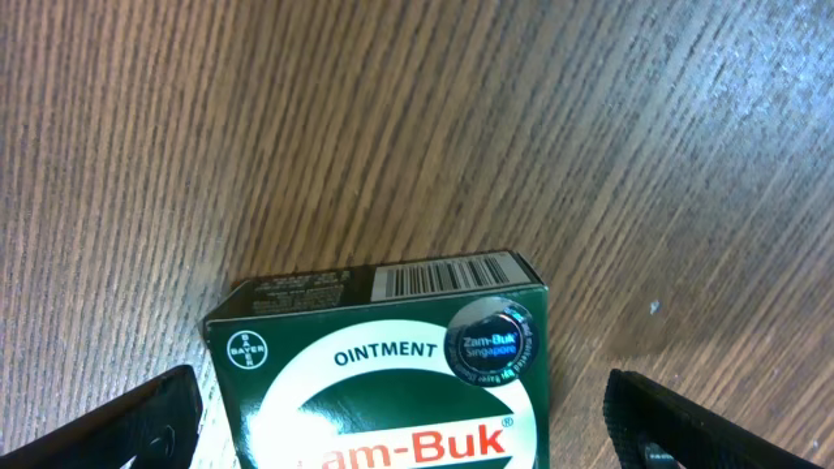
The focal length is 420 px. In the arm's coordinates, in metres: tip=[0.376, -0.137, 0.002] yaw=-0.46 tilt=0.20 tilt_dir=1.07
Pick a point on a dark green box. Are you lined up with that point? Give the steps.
Dark green box: pixel (381, 360)
Spot straight below the gripper: (412, 388)
Offset right in the image ≈ -0.007 m
Offset up in the image ≈ 0.013 m
Image right, in the arm's axes = (cos(yaw), sin(yaw)) = (cos(-0.46), sin(-0.46)) = (0.896, -0.444)
Image up, in the arm's axes = (-sin(yaw), cos(yaw)) = (0.444, 0.896)
Move = offset right · image right + offset up · image up = -0.007 · (0.896, -0.444) + 0.013 · (0.444, 0.896) = (-0.001, 0.015) m
Goal = tip + move = (0.376, -0.137) + (-0.001, 0.015) = (0.375, -0.122) m
Distance to move = √((-0.001)² + 0.015²) = 0.015 m
Lined up (within 0.02 m)? 0.015 < 0.02, so yes
